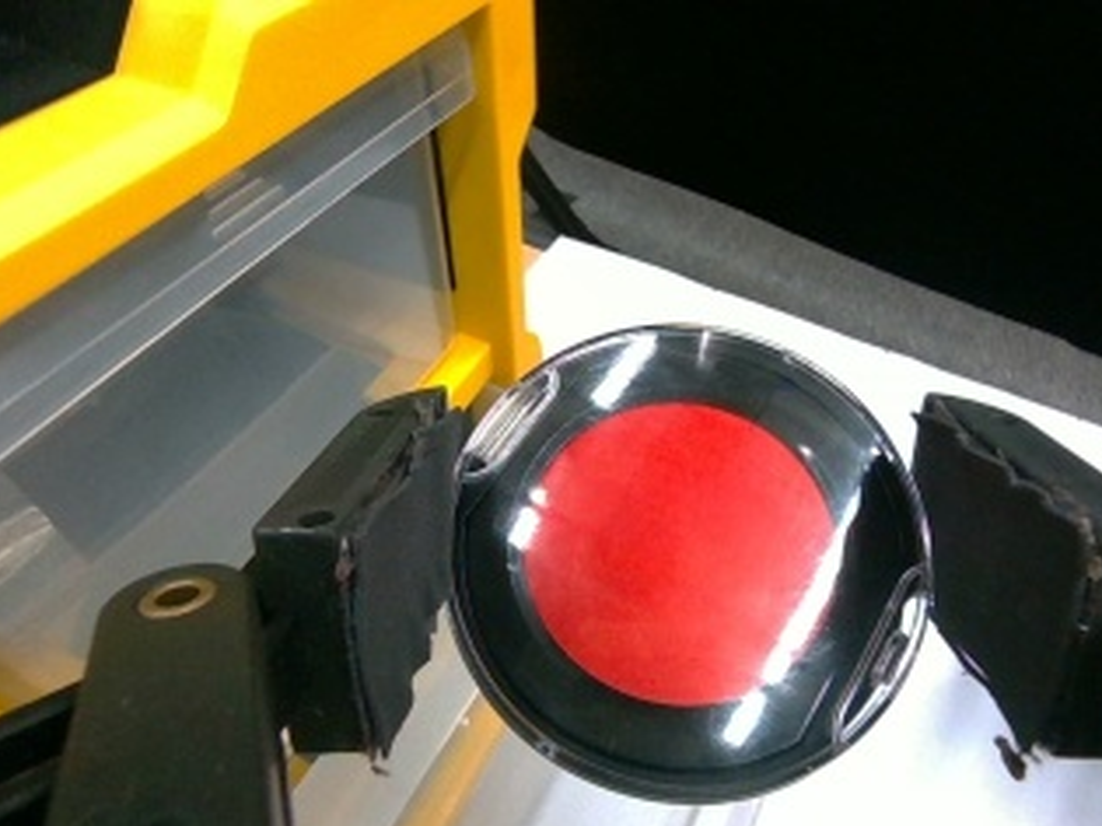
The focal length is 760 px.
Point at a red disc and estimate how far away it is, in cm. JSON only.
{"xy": [676, 537], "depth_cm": 8.6}
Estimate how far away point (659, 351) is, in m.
0.096
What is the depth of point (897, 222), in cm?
148.4
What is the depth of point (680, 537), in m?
0.086
